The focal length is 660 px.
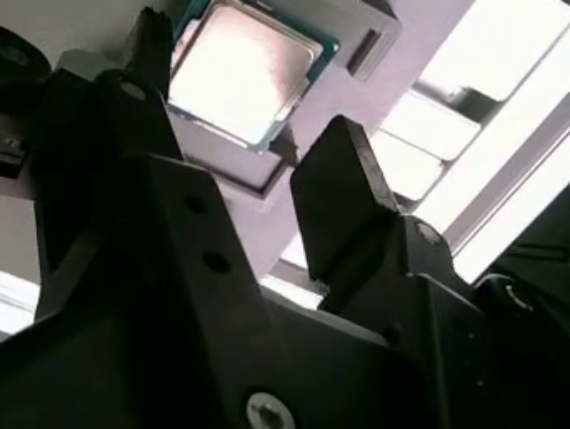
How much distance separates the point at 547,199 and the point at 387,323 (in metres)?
0.133

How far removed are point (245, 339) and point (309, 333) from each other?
16mm

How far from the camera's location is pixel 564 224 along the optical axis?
1.350 meters

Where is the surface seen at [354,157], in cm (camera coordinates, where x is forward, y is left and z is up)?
(14.3, -1.4, 1.2)

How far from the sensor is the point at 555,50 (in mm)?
189

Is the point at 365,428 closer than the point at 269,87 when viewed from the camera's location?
Yes

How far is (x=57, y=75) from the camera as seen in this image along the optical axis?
11.0cm

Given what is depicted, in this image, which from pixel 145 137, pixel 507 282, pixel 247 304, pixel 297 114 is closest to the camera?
pixel 247 304

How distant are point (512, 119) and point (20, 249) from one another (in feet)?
0.515

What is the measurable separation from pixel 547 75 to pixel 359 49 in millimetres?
62

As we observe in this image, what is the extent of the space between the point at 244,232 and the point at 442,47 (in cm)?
8.0

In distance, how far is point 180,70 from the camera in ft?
0.524

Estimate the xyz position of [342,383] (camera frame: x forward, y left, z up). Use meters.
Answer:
(0.085, -0.007, -0.020)

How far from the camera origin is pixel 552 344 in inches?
4.56

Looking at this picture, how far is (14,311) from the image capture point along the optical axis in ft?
0.769

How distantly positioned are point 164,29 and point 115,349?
8.7cm

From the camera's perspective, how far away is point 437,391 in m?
0.086

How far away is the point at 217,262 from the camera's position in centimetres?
8.5

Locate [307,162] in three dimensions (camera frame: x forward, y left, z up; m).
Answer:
(0.158, -0.005, 0.012)

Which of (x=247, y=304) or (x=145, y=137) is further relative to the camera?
(x=145, y=137)

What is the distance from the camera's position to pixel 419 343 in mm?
95

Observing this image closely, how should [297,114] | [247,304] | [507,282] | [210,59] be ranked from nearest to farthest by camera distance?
[247,304] → [507,282] → [210,59] → [297,114]

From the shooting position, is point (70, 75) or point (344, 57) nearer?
point (70, 75)
